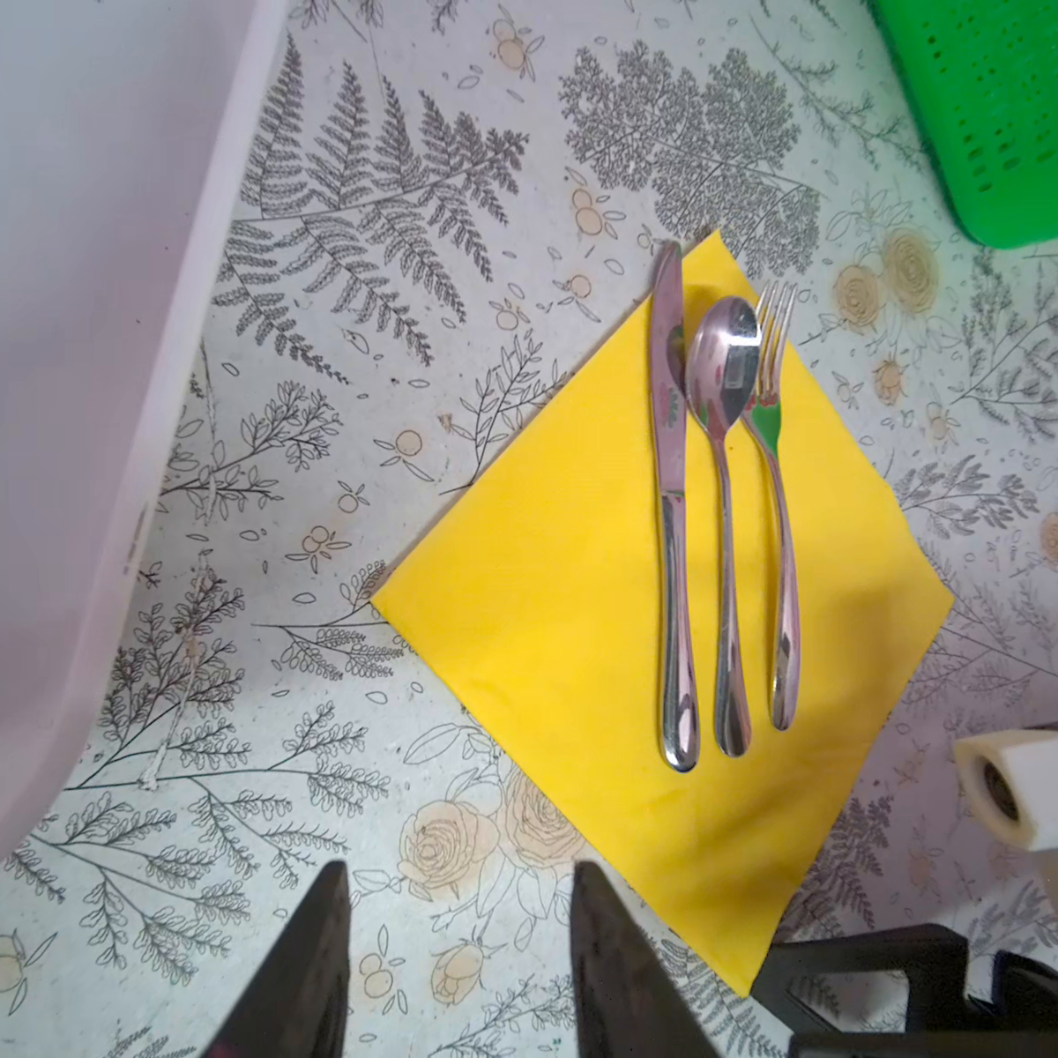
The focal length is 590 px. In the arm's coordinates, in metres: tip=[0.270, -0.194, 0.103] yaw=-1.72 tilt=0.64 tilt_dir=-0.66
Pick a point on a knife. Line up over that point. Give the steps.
Knife: at (679, 718)
Spot straight below the gripper: (352, 756)
Error right in the image ≈ 0.121 m
Error up in the image ≈ 0.004 m
Image right, in the arm's axes = (cos(yaw), sin(yaw)) = (cos(-1.72), sin(-1.72)) = (-0.149, -0.989)
Image up, in the arm's axes = (-sin(yaw), cos(yaw)) = (0.989, -0.149)
Move = error right * image right + error up * image up = 0.121 * (-0.149, -0.989) + 0.004 * (0.989, -0.149) = (-0.014, -0.120) m
New position = tip + move = (0.270, -0.194) + (-0.014, -0.120) = (0.256, -0.314) m
Length of the move = sqrt((-0.014)^2 + (-0.120)^2) = 0.121 m
Lined up to begin with (within 0.02 m)? 0.121 >= 0.02, so no
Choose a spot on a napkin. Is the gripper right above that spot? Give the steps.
Napkin: at (520, 597)
Spot straight below the gripper: (352, 756)
Error right in the image ≈ 0.056 m
Error up in the image ≈ 0.046 m
Image right, in the arm's axes = (cos(yaw), sin(yaw)) = (cos(-1.72), sin(-1.72)) = (-0.149, -0.989)
Image up, in the arm's axes = (-sin(yaw), cos(yaw)) = (0.989, -0.149)
Move = error right * image right + error up * image up = 0.056 * (-0.149, -0.989) + 0.046 * (0.989, -0.149) = (0.037, -0.062) m
New position = tip + move = (0.270, -0.194) + (0.037, -0.062) = (0.307, -0.256) m
Length of the move = sqrt(0.037^2 + (-0.062)^2) = 0.072 m
Lined up (within 0.02 m)? 0.072 >= 0.02, so no
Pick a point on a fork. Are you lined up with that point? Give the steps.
Fork: at (779, 295)
Spot straight below the gripper: (352, 756)
Error right in the image ≈ 0.180 m
Error up in the image ≈ 0.169 m
Image right, in the arm's axes = (cos(yaw), sin(yaw)) = (cos(-1.72), sin(-1.72)) = (-0.149, -0.989)
Image up, in the arm's axes = (-sin(yaw), cos(yaw)) = (0.989, -0.149)
Move = error right * image right + error up * image up = 0.180 * (-0.149, -0.989) + 0.169 * (0.989, -0.149) = (0.140, -0.203) m
New position = tip + move = (0.270, -0.194) + (0.140, -0.203) = (0.410, -0.397) m
Length of the move = sqrt(0.140^2 + (-0.203)^2) = 0.247 m
Lined up (within 0.02 m)? 0.247 >= 0.02, so no
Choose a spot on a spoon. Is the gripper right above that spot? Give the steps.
Spoon: at (720, 380)
Spot straight below the gripper: (352, 756)
Error right in the image ≈ 0.133 m
Error up in the image ≈ 0.123 m
Image right, in the arm's axes = (cos(yaw), sin(yaw)) = (cos(-1.72), sin(-1.72)) = (-0.149, -0.989)
Image up, in the arm's axes = (-sin(yaw), cos(yaw)) = (0.989, -0.149)
Move = error right * image right + error up * image up = 0.133 * (-0.149, -0.989) + 0.123 * (0.989, -0.149) = (0.102, -0.150) m
New position = tip + move = (0.270, -0.194) + (0.102, -0.150) = (0.372, -0.344) m
Length of the move = sqrt(0.102^2 + (-0.150)^2) = 0.181 m
Lined up (within 0.02 m)? 0.181 >= 0.02, so no
